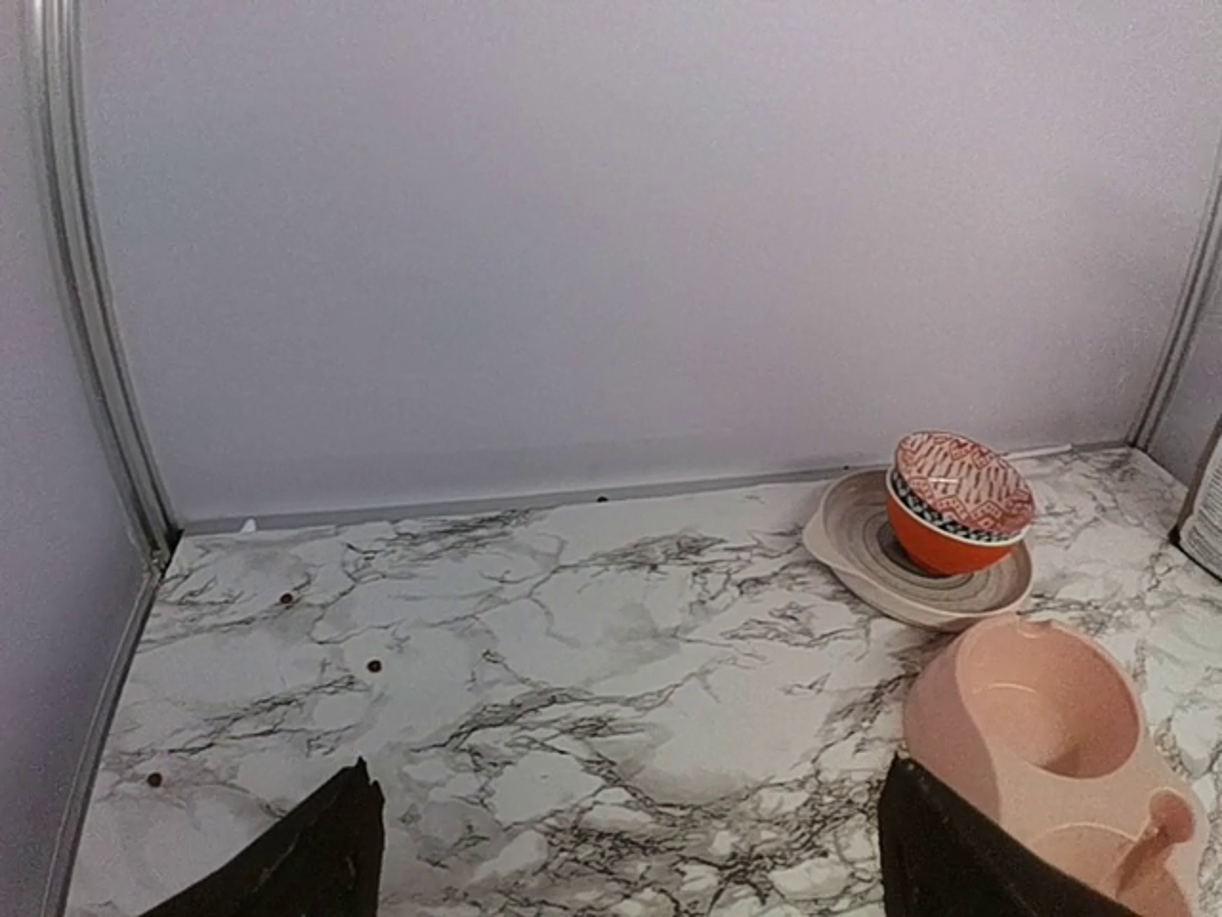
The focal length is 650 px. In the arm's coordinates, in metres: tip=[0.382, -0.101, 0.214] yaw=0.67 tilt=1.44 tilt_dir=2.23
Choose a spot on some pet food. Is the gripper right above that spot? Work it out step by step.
Pet food: at (373, 665)
Where the gripper would land: below the picture
Offset right in the picture ≈ -0.140 m
Offset up in the picture ≈ 0.191 m
Picture right, in the arm's axes = (cos(yaw), sin(yaw)) = (cos(0.67), sin(0.67)) = (0.784, 0.621)
Picture up, in the arm's axes = (-sin(yaw), cos(yaw)) = (-0.621, 0.784)
Move = offset right · picture right + offset up · picture up = -0.140 · (0.784, 0.621) + 0.191 · (-0.621, 0.784) = (-0.228, 0.063) m
Target = tip + move = (0.382, -0.101) + (-0.228, 0.063) = (0.154, -0.038) m
Distance to move = √((-0.228)² + 0.063²) = 0.237 m
Lined up (within 0.02 m)? 0.237 ≥ 0.02, so no
